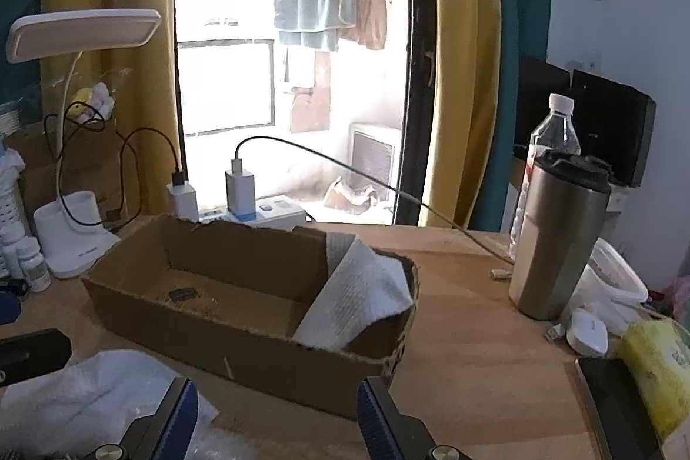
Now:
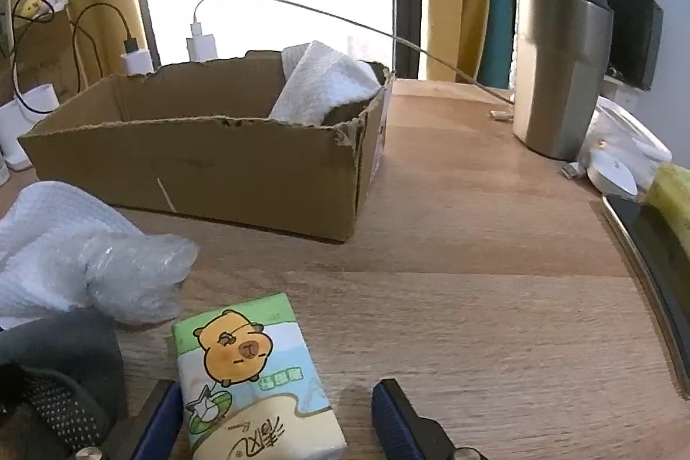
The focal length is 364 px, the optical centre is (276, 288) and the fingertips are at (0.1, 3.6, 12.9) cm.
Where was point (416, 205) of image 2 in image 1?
[423, 383]
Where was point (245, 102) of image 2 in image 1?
[288, 273]
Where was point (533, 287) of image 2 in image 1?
[508, 452]
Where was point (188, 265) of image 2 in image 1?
out of view
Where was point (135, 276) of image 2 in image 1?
out of view
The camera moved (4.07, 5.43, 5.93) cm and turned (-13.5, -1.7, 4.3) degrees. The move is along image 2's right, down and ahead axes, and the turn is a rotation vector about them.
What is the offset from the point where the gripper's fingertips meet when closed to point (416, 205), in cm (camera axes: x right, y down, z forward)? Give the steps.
In image 1: (423, 383)
Lens distortion: too large to triangulate
Depth: about 20.4 cm
Right of the camera: about 8.5 cm
Down from the camera: about -5.0 cm
Offset = (right, down, depth) - fingertips = (8.5, -5.0, 20.4) - (0.1, 3.6, 12.9) = (8.4, -8.6, 7.5) cm
Would closing now pinch that exact spot? no
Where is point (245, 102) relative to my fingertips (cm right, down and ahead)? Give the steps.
In image 1: (288, 273)
Lens distortion: too large to triangulate
Depth: about 26.3 cm
Right of the camera: about -2.5 cm
Down from the camera: about -14.9 cm
Offset = (right, down, depth) - fingertips = (-2.5, -14.9, 26.3) - (0.1, 3.6, 12.9) = (-2.6, -18.5, 13.4) cm
Would closing now pinch that exact spot? no
